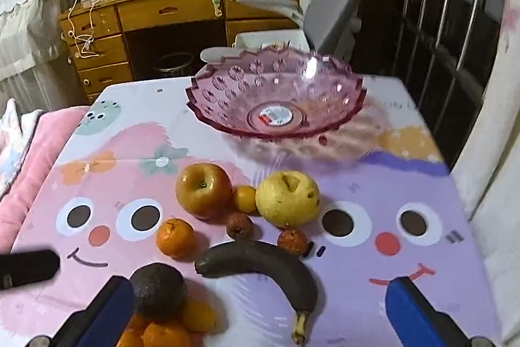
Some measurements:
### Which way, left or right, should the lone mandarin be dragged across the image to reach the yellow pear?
Right.

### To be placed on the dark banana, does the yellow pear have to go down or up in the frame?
Down.

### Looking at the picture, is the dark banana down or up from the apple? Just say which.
Down.

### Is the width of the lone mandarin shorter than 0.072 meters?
Yes.

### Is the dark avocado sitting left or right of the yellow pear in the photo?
Left.

